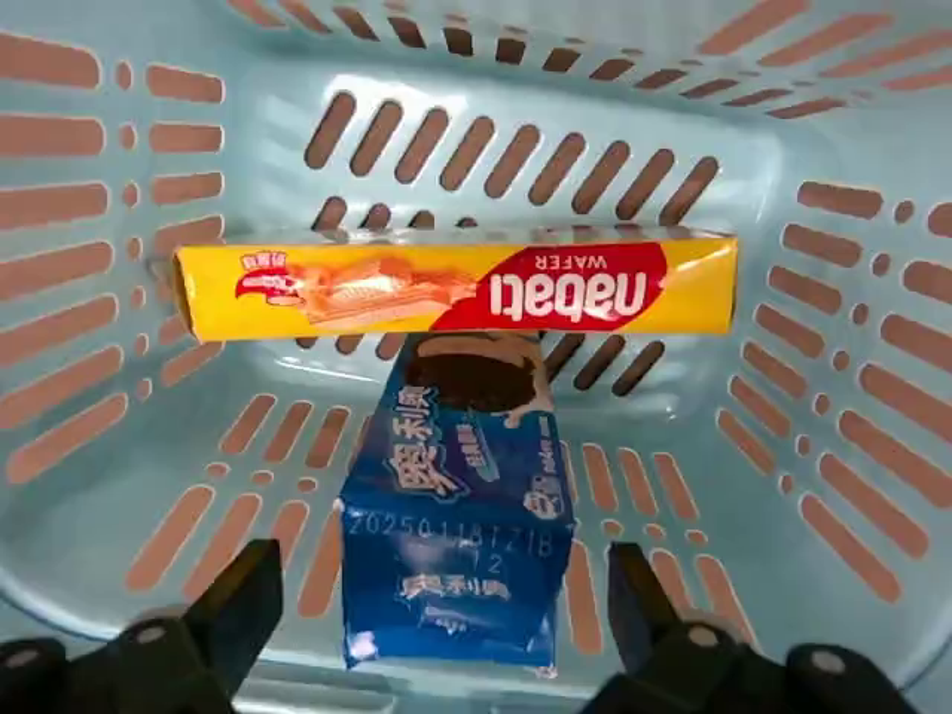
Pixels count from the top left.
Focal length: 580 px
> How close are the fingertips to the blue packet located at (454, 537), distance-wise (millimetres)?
16 mm from the fingertips.
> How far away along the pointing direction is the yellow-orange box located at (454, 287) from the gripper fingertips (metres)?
Approximately 0.051 m.
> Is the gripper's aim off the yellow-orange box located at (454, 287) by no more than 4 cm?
nope
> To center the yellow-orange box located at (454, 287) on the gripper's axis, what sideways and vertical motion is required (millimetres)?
Move the gripper 1 mm to the left and 71 mm up.
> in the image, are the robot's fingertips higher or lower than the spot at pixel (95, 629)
In the image, the robot's fingertips appear higher than the spot at pixel (95, 629).
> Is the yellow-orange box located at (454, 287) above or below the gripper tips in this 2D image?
The yellow-orange box located at (454, 287) appears above the gripper tips in the 2D image.
